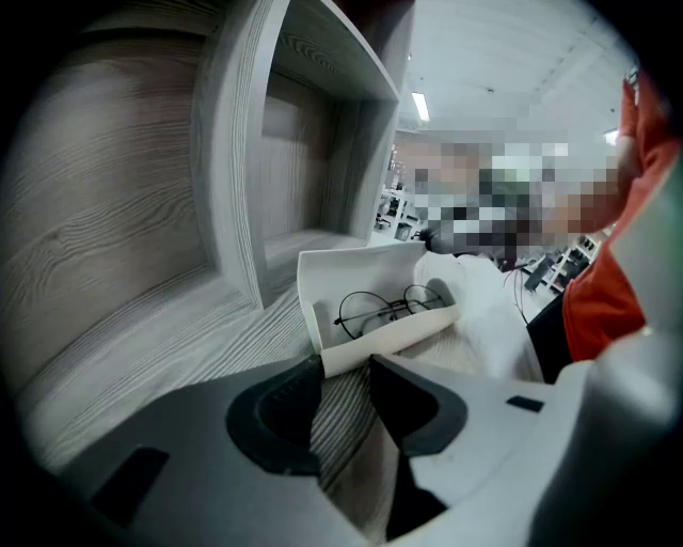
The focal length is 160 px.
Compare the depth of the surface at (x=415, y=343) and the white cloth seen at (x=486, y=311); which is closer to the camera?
The surface at (x=415, y=343)

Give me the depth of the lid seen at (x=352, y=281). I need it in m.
Approx. 0.141 m

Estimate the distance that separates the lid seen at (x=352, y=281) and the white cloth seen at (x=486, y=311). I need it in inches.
Approx. 8.4 in

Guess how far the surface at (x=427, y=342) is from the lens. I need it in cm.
Approx. 12.9 cm

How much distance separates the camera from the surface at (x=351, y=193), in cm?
Approx. 30.4 cm

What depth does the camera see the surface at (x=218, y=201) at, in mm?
Approx. 106 mm

